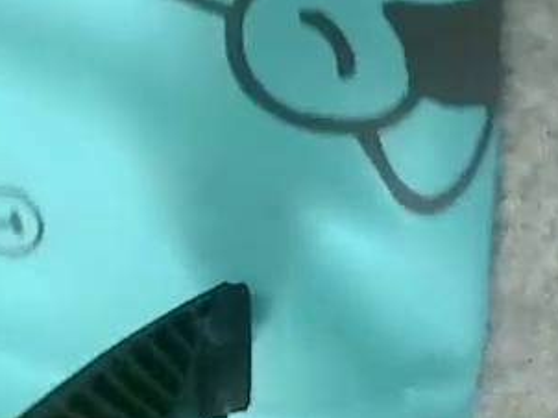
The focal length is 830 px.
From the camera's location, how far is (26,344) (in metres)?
0.152

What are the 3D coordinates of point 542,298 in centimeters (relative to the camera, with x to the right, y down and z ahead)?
(5.2, 1.8, 16.3)

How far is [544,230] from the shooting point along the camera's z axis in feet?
0.506

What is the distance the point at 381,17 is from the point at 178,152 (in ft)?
0.126

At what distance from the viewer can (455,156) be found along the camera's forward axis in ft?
0.429

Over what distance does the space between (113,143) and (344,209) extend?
0.038 metres

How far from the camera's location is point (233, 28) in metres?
0.124

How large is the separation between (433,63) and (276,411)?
6.9 cm

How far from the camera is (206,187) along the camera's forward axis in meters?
0.135

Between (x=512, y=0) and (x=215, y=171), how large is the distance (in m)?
0.055

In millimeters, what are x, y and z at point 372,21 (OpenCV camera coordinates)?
(14, -28, 122)

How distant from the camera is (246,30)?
0.124 metres

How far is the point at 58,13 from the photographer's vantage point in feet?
0.406

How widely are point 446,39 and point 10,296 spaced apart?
0.283 ft

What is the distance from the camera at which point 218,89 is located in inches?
5.03

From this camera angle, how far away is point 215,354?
11.7 centimetres

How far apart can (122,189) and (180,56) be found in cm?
2.5

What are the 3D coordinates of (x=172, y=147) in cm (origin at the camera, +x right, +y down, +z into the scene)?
(-1.7, -1.0, 13.2)
